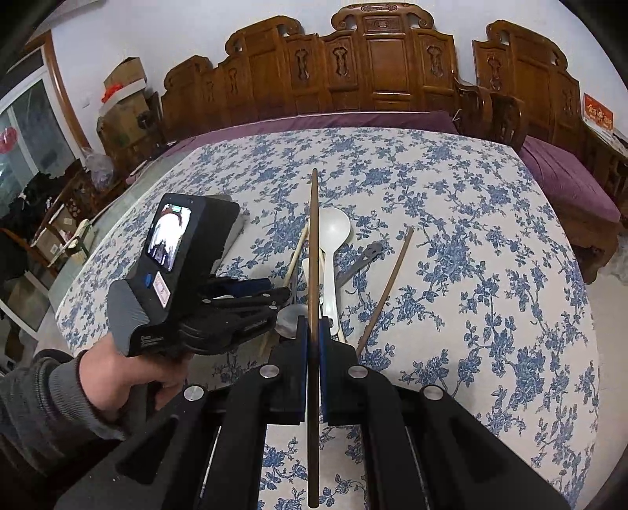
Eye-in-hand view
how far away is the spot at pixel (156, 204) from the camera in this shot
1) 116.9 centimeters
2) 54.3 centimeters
2
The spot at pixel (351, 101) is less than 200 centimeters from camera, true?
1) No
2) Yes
2
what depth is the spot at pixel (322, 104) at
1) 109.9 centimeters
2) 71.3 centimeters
1
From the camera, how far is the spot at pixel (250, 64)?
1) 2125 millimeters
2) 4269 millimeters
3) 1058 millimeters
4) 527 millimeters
3
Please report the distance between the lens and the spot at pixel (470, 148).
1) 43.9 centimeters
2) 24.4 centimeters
1
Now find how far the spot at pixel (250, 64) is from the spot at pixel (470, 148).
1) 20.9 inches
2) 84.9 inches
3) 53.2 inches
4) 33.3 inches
3
